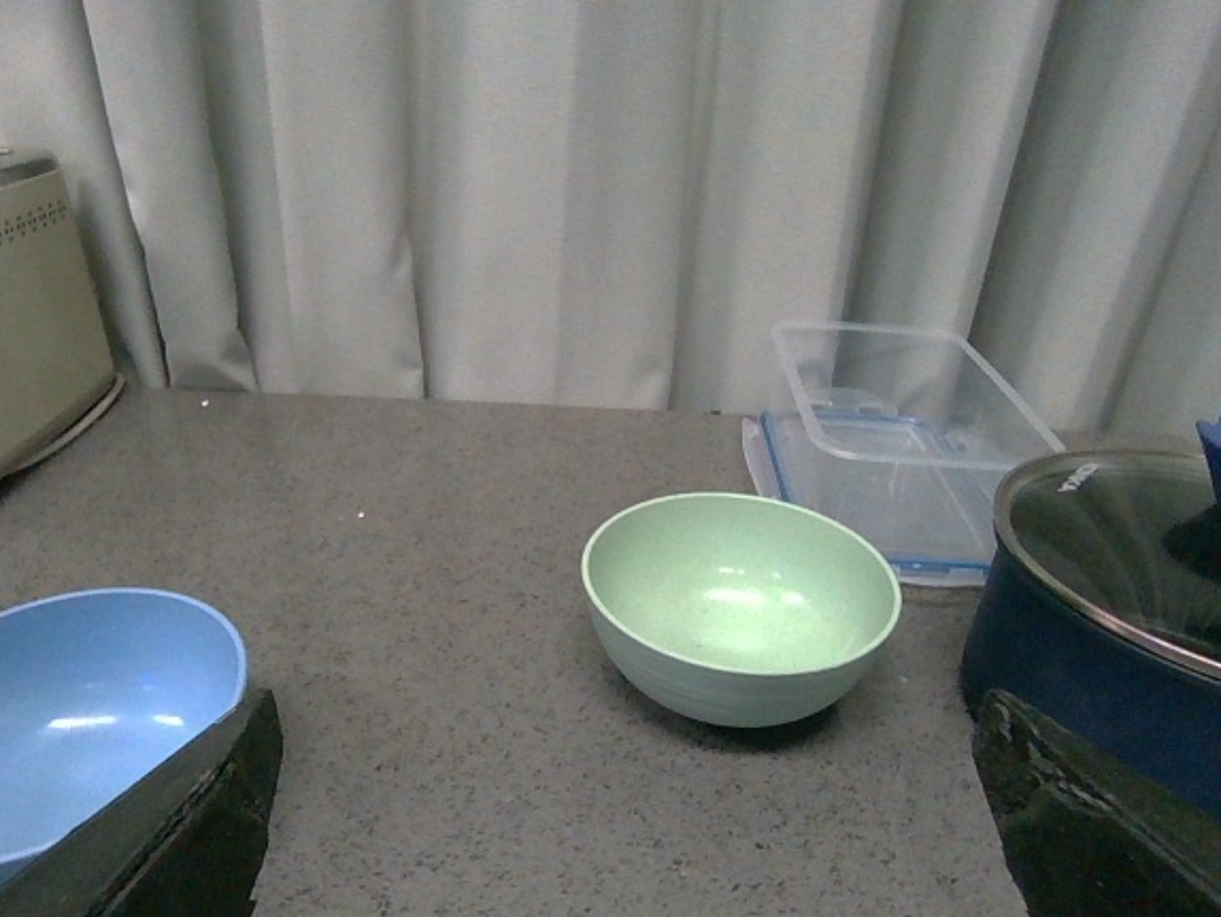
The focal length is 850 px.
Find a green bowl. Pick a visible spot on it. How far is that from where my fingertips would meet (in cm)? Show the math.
Where the fingertips would meet: pixel (607, 711), depth ≈ 10.0 cm
Green bowl: pixel (745, 611), depth ≈ 42.2 cm
Ahead = object depth - fingertip depth = 42.2 - 10.0 = 32.2 cm
Right of the fingertips ≈ 9.4 cm
Down from the fingertips ≈ 2.3 cm
Straight-line distance = √(ahead² + right² + down²) = √(32.2² + 9.4² + 2.3²) = 33.6 cm
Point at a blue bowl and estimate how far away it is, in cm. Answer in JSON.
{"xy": [13, 728], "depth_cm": 34.8}
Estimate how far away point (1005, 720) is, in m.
0.095
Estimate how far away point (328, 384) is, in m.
0.691
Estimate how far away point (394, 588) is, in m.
0.463
